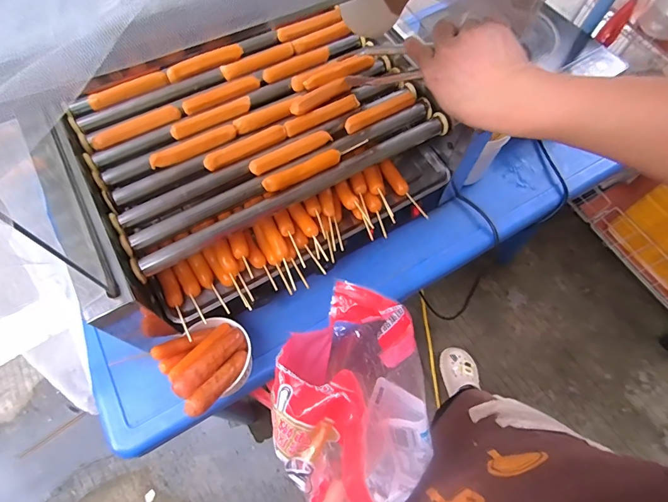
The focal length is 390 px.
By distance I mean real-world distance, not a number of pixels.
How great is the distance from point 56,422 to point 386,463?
116.4cm

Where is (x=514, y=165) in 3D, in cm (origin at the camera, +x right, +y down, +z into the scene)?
(35.5, -16.8, 76.0)

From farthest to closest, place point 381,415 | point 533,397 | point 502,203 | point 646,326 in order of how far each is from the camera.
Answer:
point 646,326 > point 533,397 > point 502,203 > point 381,415

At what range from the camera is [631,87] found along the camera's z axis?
278mm

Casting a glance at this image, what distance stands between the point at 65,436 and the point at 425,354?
110.6cm

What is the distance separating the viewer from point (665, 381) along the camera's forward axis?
49.98 inches

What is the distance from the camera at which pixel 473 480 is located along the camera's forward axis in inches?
13.85

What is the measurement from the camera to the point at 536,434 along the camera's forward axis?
449 millimetres

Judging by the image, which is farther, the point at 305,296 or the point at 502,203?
the point at 502,203

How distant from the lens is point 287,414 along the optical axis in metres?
0.396

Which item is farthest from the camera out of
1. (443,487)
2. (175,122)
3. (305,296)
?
(305,296)

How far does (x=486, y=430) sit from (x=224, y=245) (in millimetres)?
434

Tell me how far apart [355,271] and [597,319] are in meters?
1.183

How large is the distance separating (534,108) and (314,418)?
349 millimetres

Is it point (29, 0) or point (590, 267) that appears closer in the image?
point (29, 0)

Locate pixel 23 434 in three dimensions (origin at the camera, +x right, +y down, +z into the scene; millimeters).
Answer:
(-910, 536, 1131)

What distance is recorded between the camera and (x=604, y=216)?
130.8 centimetres

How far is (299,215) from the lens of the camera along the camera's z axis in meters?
0.546

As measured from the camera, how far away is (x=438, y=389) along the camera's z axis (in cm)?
122.6

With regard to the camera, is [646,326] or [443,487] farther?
[646,326]

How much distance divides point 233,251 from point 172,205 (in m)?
0.101

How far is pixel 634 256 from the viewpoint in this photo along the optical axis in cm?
129.1

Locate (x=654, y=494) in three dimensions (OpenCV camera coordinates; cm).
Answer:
(21.0, 15.9, 25.3)
